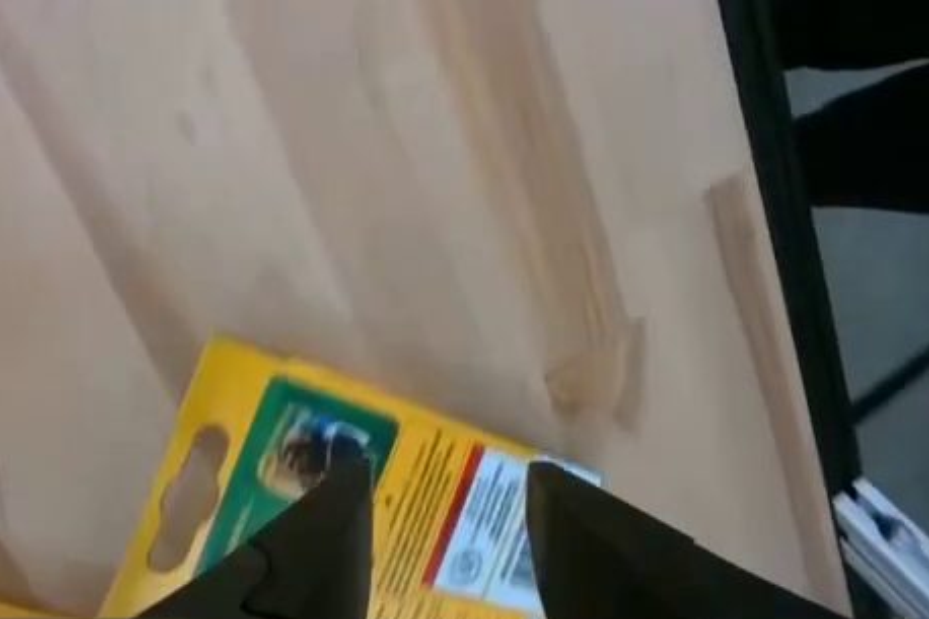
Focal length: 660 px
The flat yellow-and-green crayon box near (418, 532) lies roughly 0.050m from the fingertips.
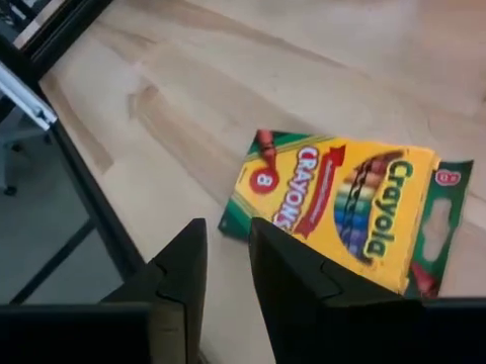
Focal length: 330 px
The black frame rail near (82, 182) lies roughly 0.222m from the fingertips.
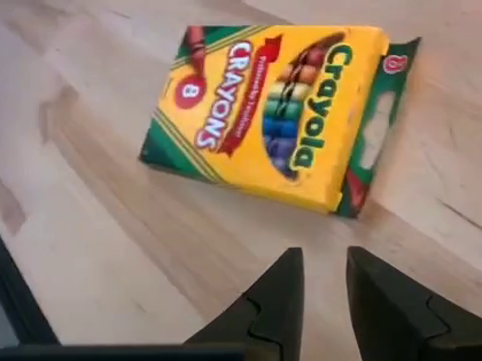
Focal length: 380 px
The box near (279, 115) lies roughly 0.068m from the fingertips.
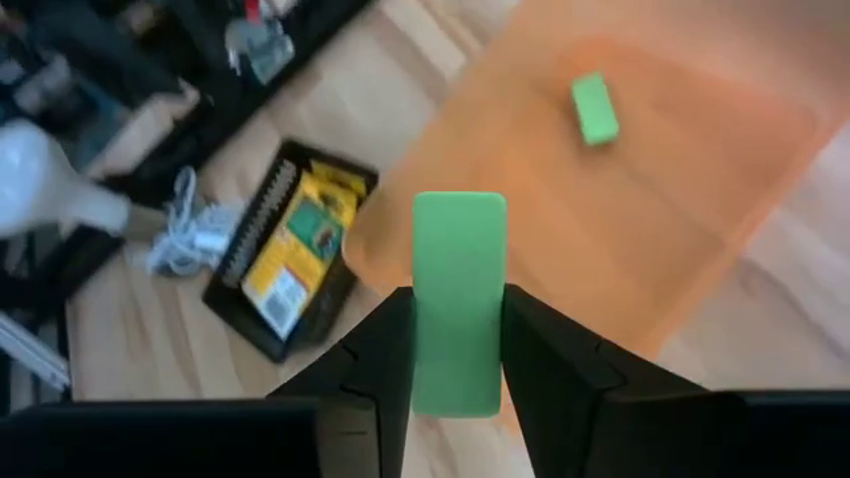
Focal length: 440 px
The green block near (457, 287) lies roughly 0.010m from the fingertips.
